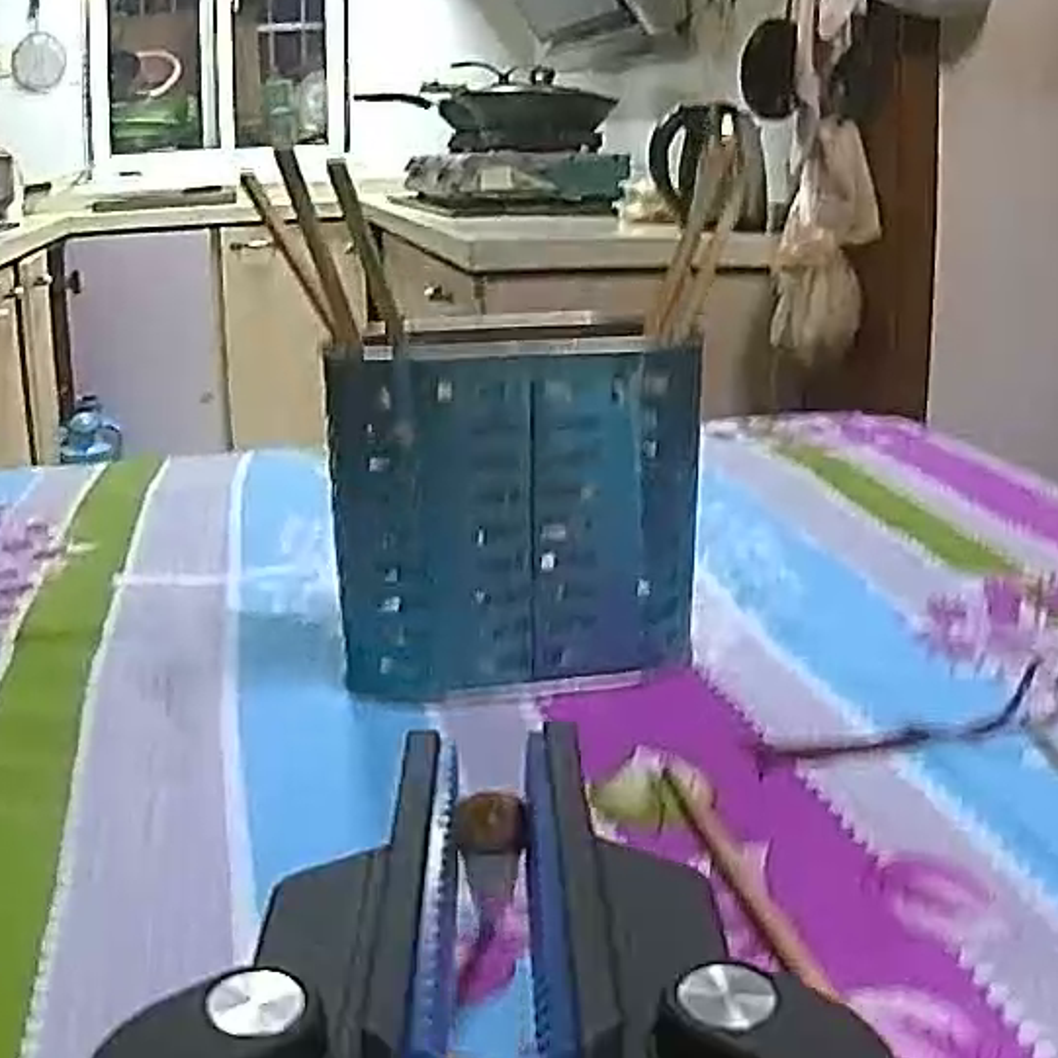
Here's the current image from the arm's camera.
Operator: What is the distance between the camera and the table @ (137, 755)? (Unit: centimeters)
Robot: around 43.6 centimeters
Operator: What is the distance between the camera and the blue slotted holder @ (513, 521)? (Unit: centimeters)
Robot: around 46.6 centimeters
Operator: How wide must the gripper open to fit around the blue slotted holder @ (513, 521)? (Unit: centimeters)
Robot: around 14.6 centimeters
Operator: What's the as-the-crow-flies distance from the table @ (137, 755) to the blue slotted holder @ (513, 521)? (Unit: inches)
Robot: around 6.7 inches
